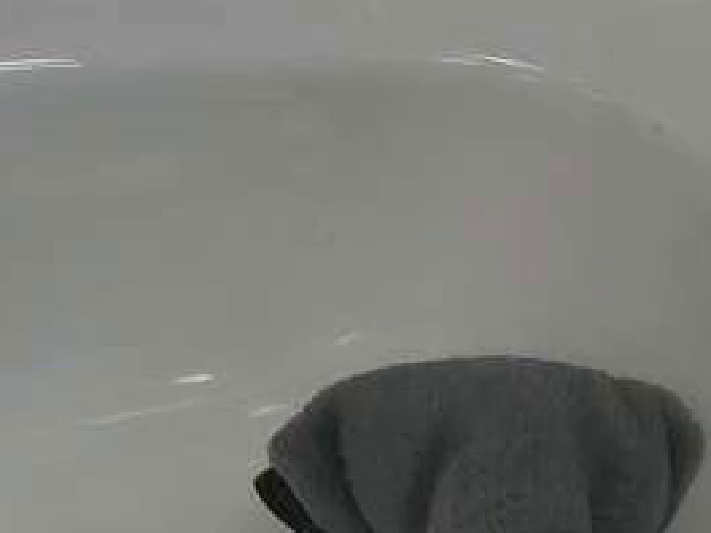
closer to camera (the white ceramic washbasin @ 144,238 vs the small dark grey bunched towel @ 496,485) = The small dark grey bunched towel
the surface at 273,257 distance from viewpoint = 29.7 centimeters
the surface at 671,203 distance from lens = 23.6 centimeters
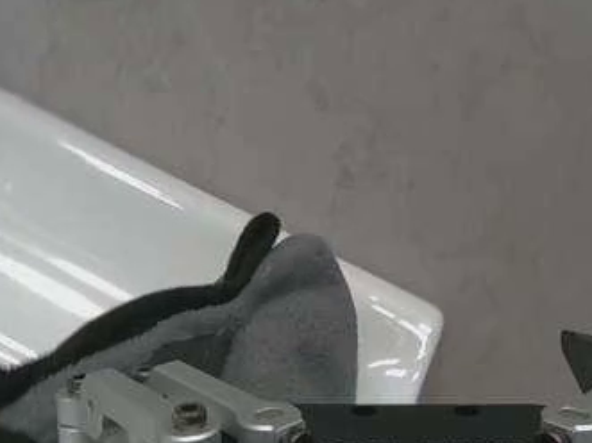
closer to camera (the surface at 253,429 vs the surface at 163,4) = The surface at 253,429
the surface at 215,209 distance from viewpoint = 34.6 centimeters
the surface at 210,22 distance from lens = 32.9 centimeters
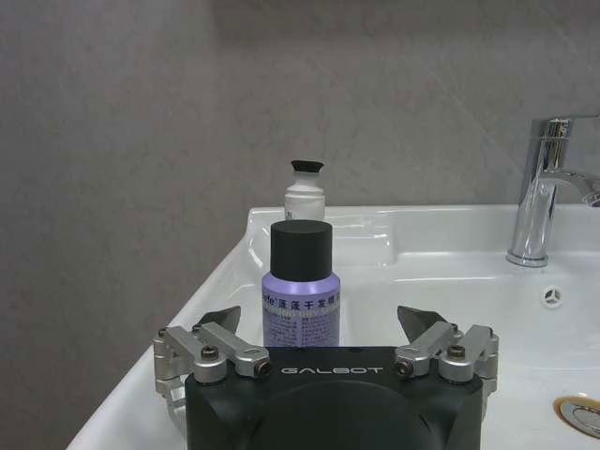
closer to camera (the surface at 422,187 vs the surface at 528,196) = The surface at 528,196
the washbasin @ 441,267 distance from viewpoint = 51.0 centimeters
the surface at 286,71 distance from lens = 54.9 centimeters
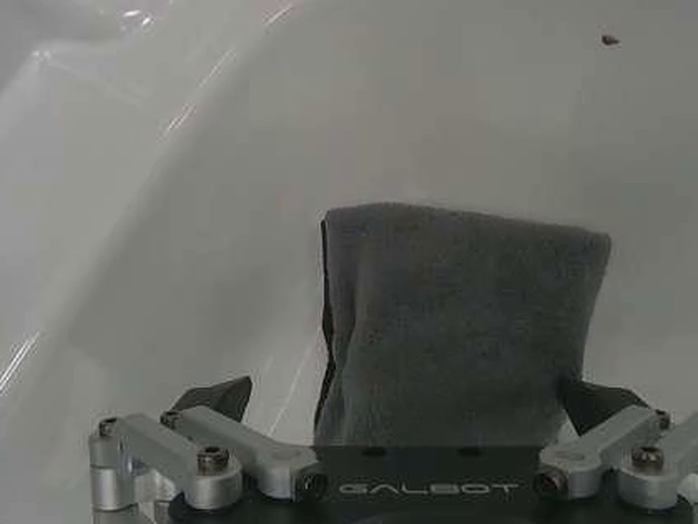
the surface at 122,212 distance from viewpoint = 23.6 centimeters
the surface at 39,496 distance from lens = 24.8 centimeters
